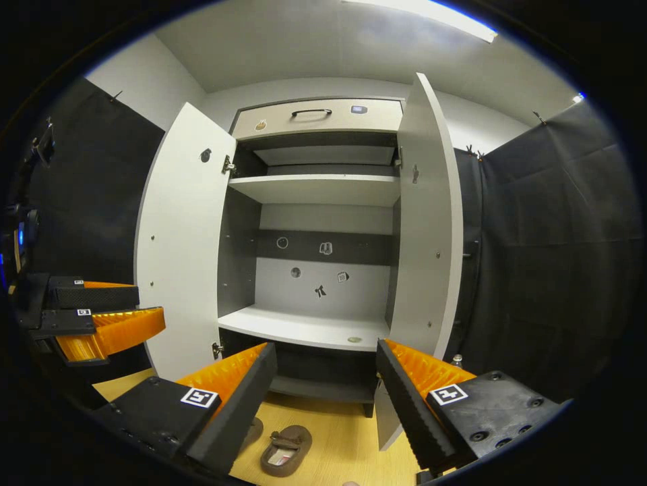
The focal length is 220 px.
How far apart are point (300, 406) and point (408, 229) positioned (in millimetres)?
667

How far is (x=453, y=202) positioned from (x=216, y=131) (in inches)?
23.20

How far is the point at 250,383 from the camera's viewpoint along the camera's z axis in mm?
89

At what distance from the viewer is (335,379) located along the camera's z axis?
53.2cm

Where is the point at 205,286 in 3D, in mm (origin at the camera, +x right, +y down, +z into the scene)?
(-295, 122, 471)

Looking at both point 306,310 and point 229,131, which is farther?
point 306,310

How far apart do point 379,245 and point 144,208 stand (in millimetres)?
694

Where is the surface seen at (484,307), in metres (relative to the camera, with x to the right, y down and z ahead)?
(0.881, 0.389, 0.870)

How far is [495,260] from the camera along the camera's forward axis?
34.34 inches

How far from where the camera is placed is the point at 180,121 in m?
0.32

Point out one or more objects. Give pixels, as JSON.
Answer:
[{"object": "pale grey-white wall", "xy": [159, 81]}, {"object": "floor", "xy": [341, 445]}]

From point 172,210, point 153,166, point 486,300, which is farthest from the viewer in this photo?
point 486,300

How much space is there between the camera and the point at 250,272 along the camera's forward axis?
29.19 inches

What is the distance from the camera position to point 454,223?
0.20 metres

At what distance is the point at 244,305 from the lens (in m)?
0.69

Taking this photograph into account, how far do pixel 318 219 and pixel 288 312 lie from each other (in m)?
0.39

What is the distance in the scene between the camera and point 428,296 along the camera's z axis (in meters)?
0.25
